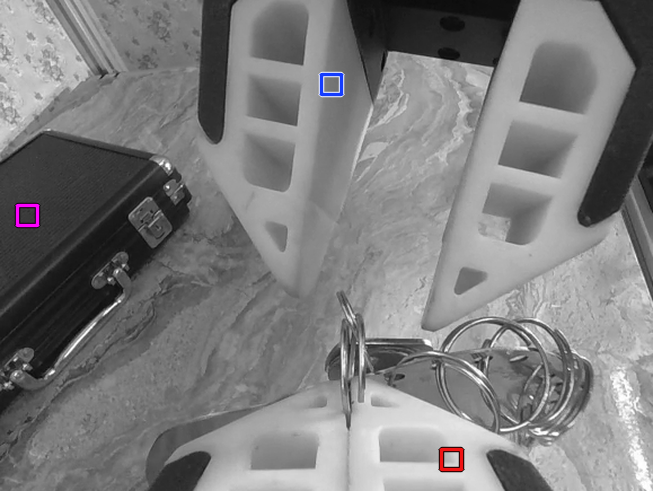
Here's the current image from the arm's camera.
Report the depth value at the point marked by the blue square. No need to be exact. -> approximately 8 cm
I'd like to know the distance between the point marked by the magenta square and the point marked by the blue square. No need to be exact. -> approximately 38 cm
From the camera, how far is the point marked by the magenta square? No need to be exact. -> approximately 37 cm
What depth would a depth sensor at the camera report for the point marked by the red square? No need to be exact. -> approximately 6 cm
